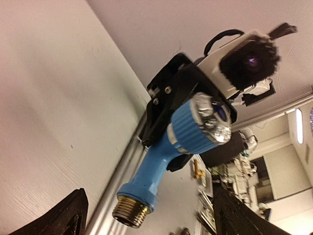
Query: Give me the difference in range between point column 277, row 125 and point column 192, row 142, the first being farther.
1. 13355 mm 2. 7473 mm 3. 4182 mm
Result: 3
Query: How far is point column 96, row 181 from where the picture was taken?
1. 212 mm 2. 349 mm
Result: 2
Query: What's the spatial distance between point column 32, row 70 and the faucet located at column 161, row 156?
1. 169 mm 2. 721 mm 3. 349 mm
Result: 3
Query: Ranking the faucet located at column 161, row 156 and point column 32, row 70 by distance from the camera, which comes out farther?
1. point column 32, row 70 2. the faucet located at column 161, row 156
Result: 1
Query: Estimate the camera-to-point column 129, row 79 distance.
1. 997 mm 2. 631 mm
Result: 2
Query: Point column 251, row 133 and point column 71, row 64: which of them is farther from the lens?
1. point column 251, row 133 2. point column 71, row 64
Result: 1
